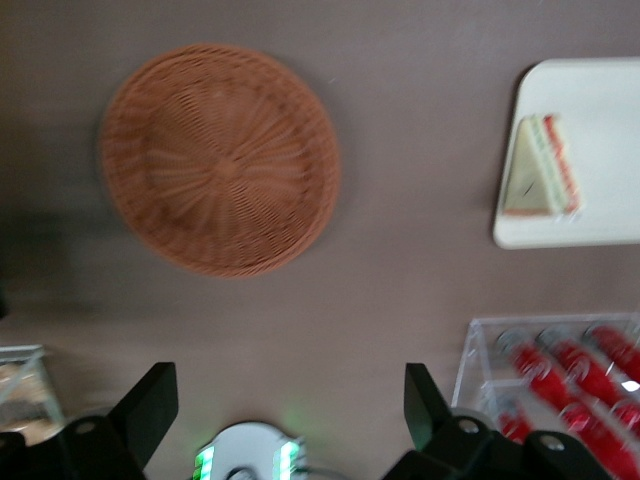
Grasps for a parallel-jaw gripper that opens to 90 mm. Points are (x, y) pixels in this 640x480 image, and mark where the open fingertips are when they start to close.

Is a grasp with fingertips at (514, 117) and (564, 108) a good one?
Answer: No

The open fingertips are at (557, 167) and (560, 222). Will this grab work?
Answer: Yes

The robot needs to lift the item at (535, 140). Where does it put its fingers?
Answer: [[545, 226], [570, 162]]

